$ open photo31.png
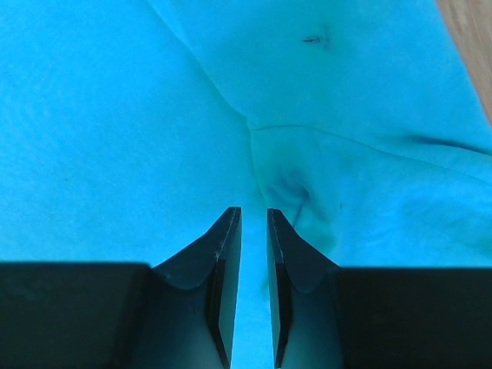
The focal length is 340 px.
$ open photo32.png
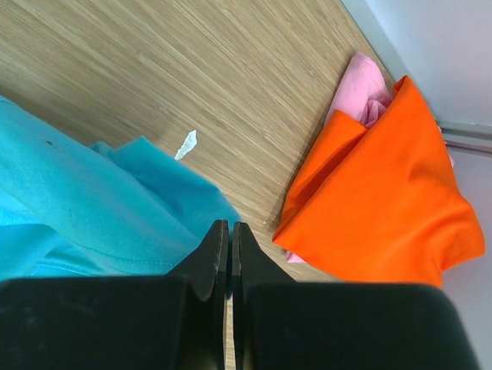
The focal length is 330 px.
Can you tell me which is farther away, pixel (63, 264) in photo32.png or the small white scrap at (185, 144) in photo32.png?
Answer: small white scrap at (185, 144) in photo32.png
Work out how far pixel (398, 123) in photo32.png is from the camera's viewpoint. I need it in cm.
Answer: 33
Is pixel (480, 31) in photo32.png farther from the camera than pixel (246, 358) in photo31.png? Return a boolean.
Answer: True
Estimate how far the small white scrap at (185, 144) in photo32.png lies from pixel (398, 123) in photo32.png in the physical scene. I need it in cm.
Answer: 21
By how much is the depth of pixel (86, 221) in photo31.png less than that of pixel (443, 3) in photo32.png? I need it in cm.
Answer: 14
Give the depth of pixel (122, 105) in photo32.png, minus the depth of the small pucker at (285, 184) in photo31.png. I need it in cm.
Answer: 7
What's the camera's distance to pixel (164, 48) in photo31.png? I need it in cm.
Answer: 14
